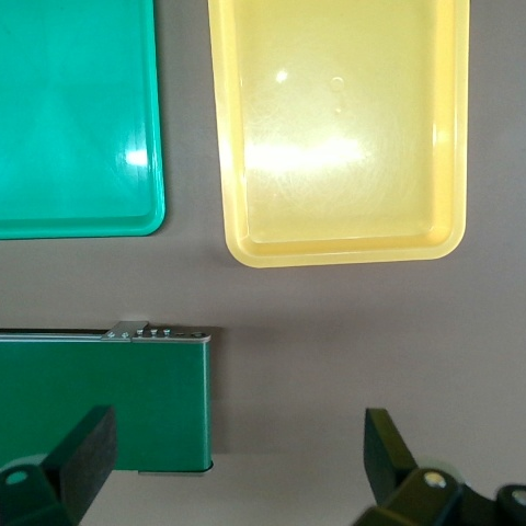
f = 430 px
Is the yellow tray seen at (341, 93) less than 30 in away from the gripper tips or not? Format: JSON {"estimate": true}
